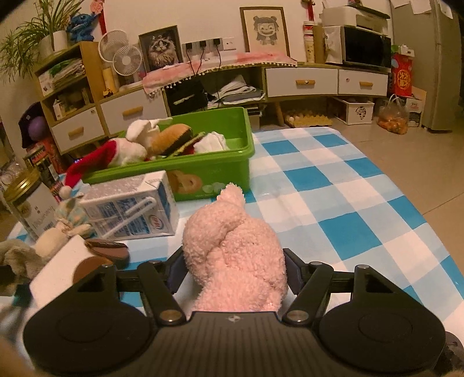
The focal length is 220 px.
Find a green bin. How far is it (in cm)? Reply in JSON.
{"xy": [195, 176], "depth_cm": 25.7}
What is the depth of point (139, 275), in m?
0.083
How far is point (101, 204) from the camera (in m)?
0.204
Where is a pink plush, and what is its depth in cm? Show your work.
Location: (232, 251)
Edge pixels: (184, 255), (279, 244)
Size in pixels = √((279 - 184)² + (255 - 244)²) = 96 px
True size ≈ 5.2 cm
Distance from the camera = focal length · true size / size in pixels = 220 · 5.2 / 96 = 11.9 cm
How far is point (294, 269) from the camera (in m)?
0.102
